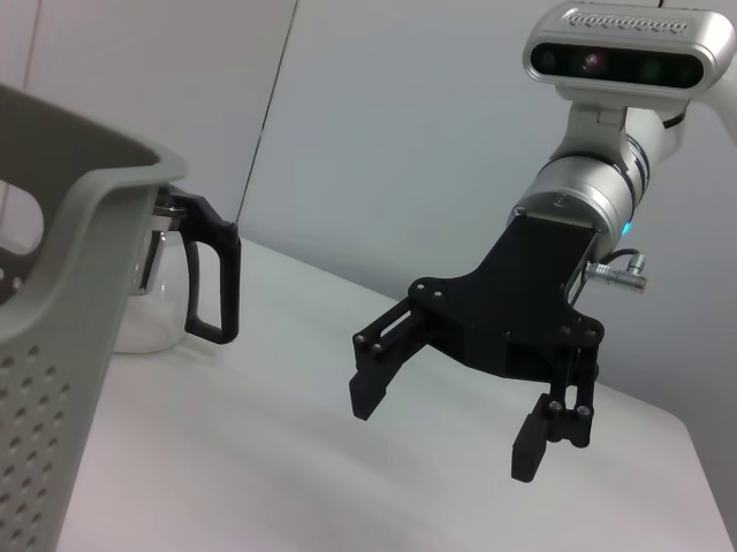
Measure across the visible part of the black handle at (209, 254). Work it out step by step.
True span ≈ 11.0 cm
Edges: (203, 198), (219, 343)
Span in pixels = sqrt((219 - 203)^2 + (343 - 198)^2) = 146 px
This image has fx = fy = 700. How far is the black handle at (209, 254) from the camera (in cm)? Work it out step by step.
Depth = focal length * true span / span in pixels = 700 * 11.0 / 146 = 52.7 cm
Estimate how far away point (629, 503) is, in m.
0.546
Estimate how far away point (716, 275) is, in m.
0.799
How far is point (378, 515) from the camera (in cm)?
42.2
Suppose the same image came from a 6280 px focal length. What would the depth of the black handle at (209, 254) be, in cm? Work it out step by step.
Depth = focal length * true span / span in pixels = 6280 * 11.0 / 146 = 473.2 cm
